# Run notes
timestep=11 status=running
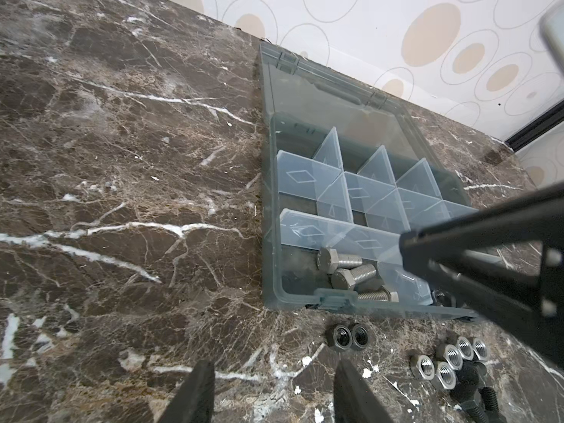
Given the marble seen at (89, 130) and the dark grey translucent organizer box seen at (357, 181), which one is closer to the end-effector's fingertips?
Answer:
the dark grey translucent organizer box
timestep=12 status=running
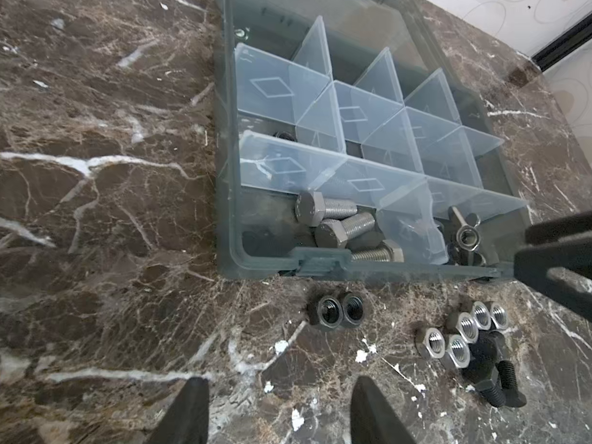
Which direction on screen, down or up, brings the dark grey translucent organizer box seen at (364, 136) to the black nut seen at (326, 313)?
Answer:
down
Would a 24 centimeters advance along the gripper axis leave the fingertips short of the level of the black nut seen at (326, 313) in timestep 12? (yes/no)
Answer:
no
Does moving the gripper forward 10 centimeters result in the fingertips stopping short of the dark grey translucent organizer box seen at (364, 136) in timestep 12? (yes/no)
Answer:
yes
